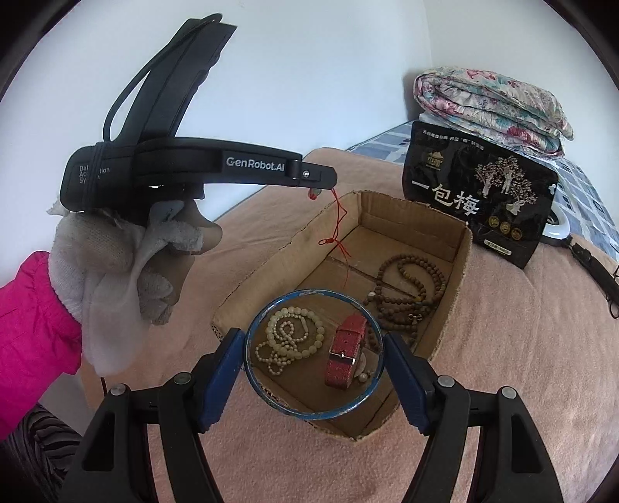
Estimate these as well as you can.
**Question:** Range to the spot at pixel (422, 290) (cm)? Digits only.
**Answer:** 24.6

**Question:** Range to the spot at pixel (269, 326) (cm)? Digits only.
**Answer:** 23.8

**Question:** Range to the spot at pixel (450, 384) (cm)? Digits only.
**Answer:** 6.8

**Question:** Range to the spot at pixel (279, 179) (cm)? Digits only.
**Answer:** 11.2

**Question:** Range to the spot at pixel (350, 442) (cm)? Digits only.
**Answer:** 11.9

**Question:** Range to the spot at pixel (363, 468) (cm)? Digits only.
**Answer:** 14.3

